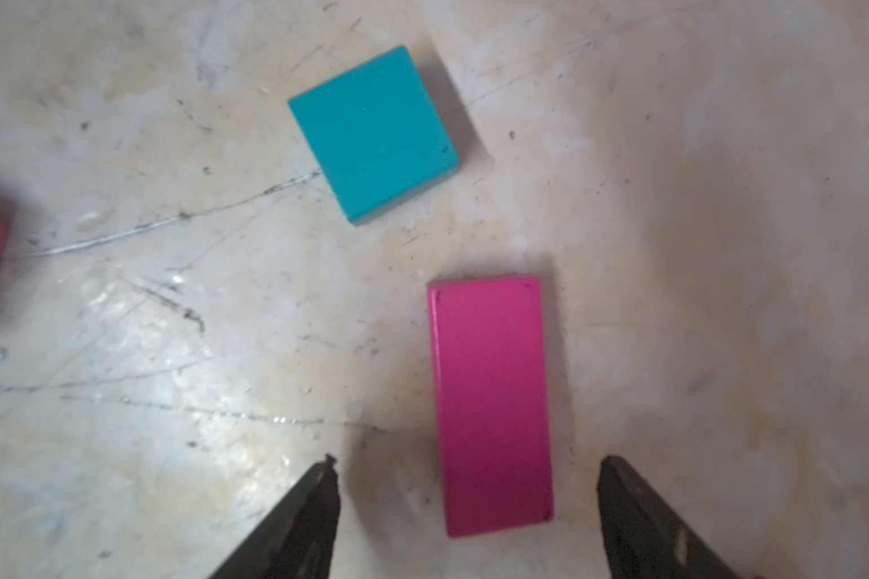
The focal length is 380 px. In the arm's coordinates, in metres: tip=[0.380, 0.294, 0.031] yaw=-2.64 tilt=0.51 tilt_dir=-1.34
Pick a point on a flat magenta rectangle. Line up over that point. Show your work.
Flat magenta rectangle: at (491, 404)
Going straight down, the gripper lands at: (464, 493)
Error right in the picture: about 0.006 m
Error up in the picture: about 0.021 m
Picture right, in the arm's axes = (cos(yaw), sin(yaw)) = (cos(-2.64), sin(-2.64)) = (-0.877, -0.481)
Picture up, in the arm's axes = (-sin(yaw), cos(yaw)) = (0.481, -0.877)
Move = error right * picture right + error up * picture up = 0.006 * (-0.877, -0.481) + 0.021 * (0.481, -0.877) = (0.005, -0.021) m
Goal = tip + move = (0.380, 0.294) + (0.005, -0.021) = (0.385, 0.273) m
Distance to move = sqrt(0.005^2 + (-0.021)^2) = 0.022 m
Lined up to begin with (within 0.02 m)? 0.022 >= 0.02, so no
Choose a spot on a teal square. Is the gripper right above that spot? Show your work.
Teal square: at (373, 133)
Going straight down, the gripper lands at: (464, 493)
Error right in the picture: about -0.024 m
Error up in the picture: about 0.081 m
Picture right, in the arm's axes = (cos(yaw), sin(yaw)) = (cos(-2.64), sin(-2.64)) = (-0.877, -0.481)
Picture up, in the arm's axes = (-sin(yaw), cos(yaw)) = (0.481, -0.877)
Move = error right * picture right + error up * picture up = -0.024 * (-0.877, -0.481) + 0.081 * (0.481, -0.877) = (0.060, -0.059) m
Goal = tip + move = (0.380, 0.294) + (0.060, -0.059) = (0.440, 0.235) m
Distance to move = sqrt(0.060^2 + (-0.059)^2) = 0.084 m
Lined up (within 0.02 m)? 0.084 >= 0.02, so no
